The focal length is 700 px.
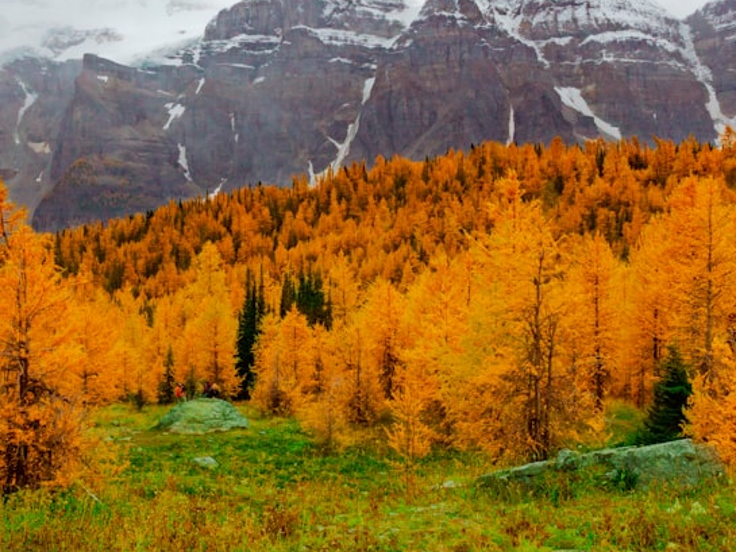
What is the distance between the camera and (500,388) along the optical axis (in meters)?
23.6

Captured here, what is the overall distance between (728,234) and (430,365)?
570 inches

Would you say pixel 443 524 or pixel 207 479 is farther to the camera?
pixel 207 479

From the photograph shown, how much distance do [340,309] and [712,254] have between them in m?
41.5

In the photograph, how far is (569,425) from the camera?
935 inches

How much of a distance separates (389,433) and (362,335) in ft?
34.0

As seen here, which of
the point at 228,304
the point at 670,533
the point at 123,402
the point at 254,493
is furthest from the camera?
the point at 228,304

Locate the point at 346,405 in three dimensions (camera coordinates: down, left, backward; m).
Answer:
(6.37, 1.10, -35.04)

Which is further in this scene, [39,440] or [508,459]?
[508,459]

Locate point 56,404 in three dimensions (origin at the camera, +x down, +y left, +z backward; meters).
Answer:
(2.78, 6.83, -15.36)

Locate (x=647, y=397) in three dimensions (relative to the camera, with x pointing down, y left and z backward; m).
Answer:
(6.32, -14.67, -37.25)

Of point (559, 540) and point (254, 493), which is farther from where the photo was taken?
point (254, 493)

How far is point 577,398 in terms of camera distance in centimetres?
2374

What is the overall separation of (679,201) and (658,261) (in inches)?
175

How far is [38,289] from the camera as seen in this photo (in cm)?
1568

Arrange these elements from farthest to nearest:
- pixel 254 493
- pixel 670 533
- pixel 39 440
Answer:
pixel 254 493, pixel 39 440, pixel 670 533

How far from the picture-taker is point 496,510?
600 inches

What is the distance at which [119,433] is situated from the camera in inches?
1429

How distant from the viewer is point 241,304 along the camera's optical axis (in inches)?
3047

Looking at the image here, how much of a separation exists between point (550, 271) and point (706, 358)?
10.6 m

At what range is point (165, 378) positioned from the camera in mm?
51742

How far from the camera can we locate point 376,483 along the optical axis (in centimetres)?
2248

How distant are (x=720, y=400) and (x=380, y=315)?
19302mm
